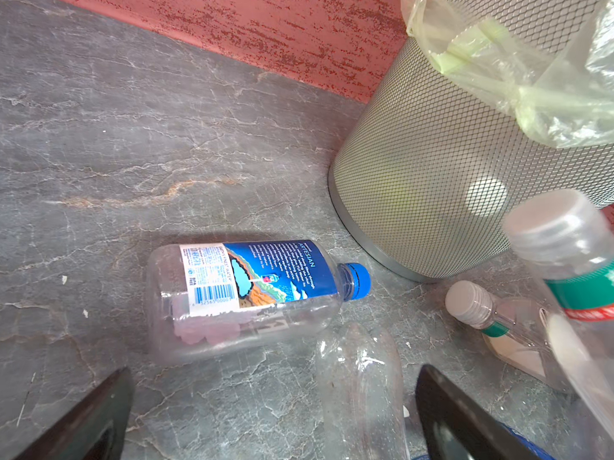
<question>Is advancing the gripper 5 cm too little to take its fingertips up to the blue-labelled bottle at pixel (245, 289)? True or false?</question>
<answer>true</answer>
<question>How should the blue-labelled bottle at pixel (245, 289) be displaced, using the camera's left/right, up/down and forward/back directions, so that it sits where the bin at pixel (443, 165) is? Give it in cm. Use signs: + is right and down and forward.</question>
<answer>(16.7, -8.5, 7.2)</answer>
